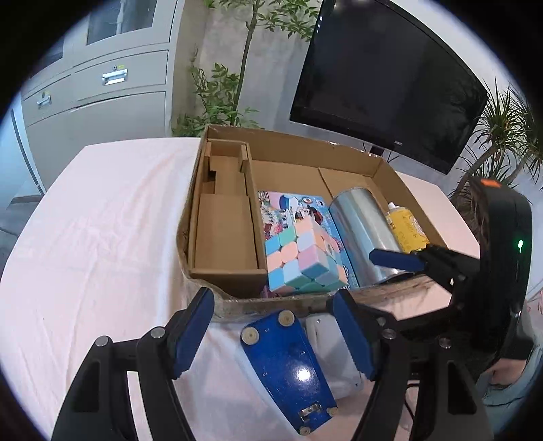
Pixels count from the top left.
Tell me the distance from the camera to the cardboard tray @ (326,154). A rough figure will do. approx. 0.49 m
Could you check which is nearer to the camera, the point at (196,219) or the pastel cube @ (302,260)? the pastel cube @ (302,260)
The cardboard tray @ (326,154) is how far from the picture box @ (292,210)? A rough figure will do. approx. 0.25 m
